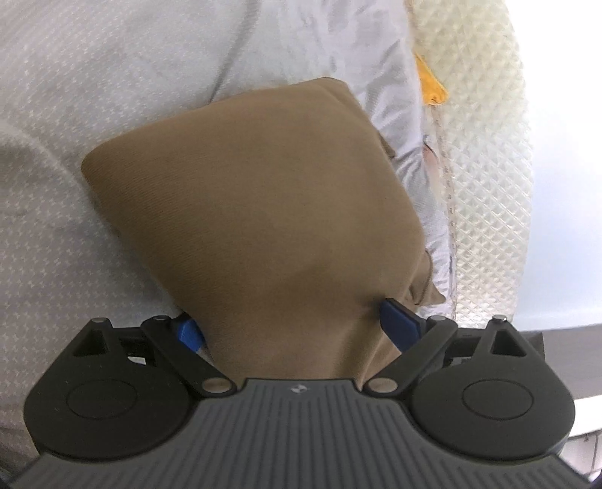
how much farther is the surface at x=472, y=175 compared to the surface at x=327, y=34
around 0.487 m
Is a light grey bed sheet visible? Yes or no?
yes
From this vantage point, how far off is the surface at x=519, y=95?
around 0.663 m
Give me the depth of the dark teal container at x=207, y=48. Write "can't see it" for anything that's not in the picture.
can't see it
